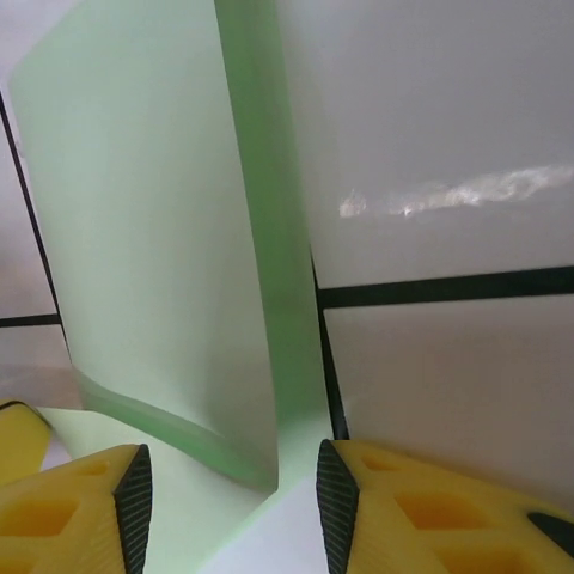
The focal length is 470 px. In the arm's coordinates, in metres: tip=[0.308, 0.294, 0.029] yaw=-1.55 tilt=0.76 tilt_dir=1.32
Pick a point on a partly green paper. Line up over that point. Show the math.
Partly green paper: at (162, 182)
Where the gripper would land: (278, 435)
Offset right in the image: about -0.032 m
Offset up in the image: about 0.053 m
Image right, in the arm's axes = (cos(yaw), sin(yaw)) = (cos(-1.55), sin(-1.55)) = (0.021, -1.000)
Image up, in the arm's axes = (-sin(yaw), cos(yaw)) = (1.000, 0.021)
Move = offset right * image right + offset up * image up = -0.032 * (0.021, -1.000) + 0.053 * (1.000, 0.021) = (0.052, 0.033) m
Goal = tip + move = (0.308, 0.294) + (0.052, 0.033) = (0.360, 0.327) m
Length of the move = sqrt(0.052^2 + 0.033^2) = 0.062 m
Lined up to begin with (within 0.02 m)? 0.062 >= 0.02, so no
